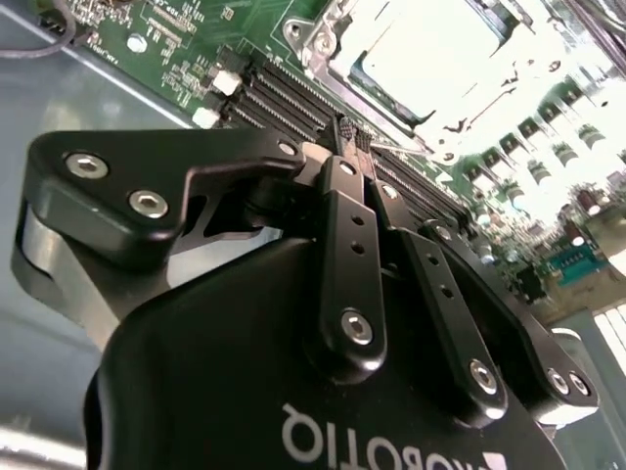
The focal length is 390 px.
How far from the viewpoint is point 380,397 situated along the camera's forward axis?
0.07m

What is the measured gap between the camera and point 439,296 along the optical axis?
0.09 meters

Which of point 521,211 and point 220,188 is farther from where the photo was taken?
point 521,211

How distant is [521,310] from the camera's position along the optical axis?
0.358 feet

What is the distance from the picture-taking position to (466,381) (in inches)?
2.85

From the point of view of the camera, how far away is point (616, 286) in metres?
0.21

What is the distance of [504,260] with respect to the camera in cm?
23.8

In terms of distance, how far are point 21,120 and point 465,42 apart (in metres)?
0.17

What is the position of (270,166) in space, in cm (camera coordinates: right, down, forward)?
(-1.1, -1.9, 10.8)

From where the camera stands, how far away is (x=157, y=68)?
175mm

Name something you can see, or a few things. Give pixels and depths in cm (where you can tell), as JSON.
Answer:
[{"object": "thin wire-like rod", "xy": [392, 151]}, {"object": "cpu cover", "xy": [337, 39], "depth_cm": 15.5}]

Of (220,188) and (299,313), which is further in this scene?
(220,188)

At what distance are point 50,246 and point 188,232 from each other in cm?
3.1

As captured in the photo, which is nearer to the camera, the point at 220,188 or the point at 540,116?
the point at 220,188

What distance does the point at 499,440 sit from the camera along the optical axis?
75 millimetres

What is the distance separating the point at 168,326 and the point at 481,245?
0.681 feet

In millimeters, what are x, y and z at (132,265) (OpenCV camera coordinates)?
(-34, 6, 74)

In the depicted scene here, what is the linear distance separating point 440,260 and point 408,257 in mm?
10
